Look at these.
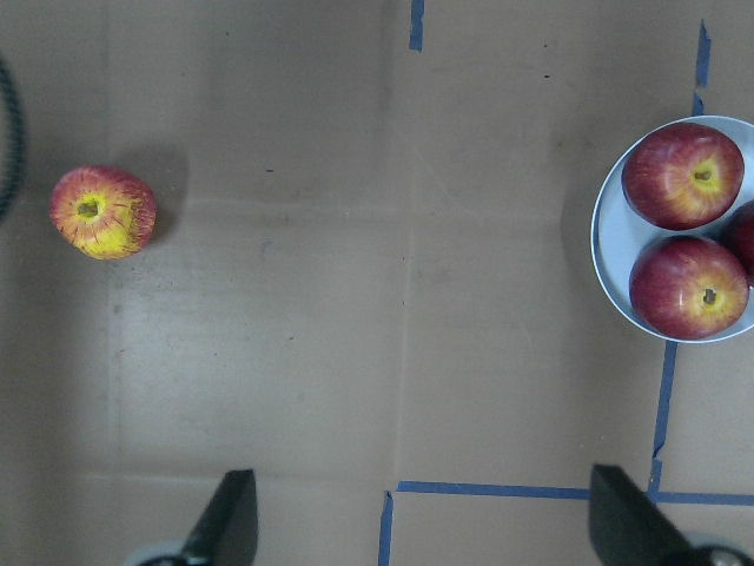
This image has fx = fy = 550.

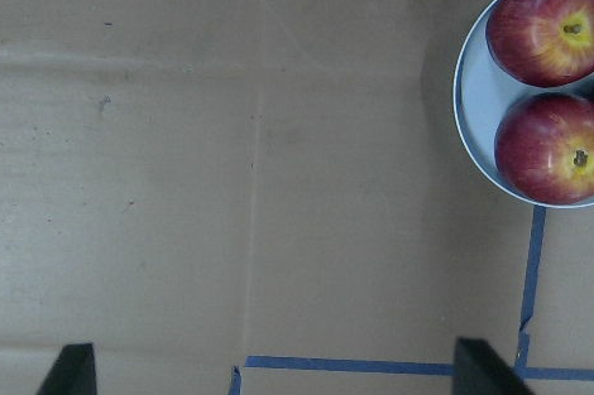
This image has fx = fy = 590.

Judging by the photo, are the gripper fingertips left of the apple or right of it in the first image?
left
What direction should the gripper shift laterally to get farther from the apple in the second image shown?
left
